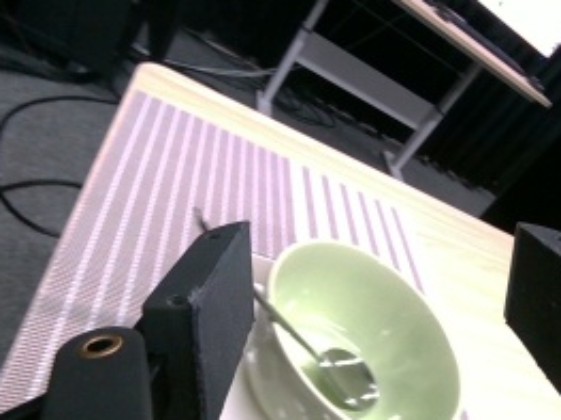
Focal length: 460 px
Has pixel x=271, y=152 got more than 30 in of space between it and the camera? nope
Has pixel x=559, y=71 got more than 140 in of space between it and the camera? nope
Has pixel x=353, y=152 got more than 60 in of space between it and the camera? yep
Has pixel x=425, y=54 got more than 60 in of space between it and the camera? yep
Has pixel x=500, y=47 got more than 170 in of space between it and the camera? nope
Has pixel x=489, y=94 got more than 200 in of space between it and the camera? nope
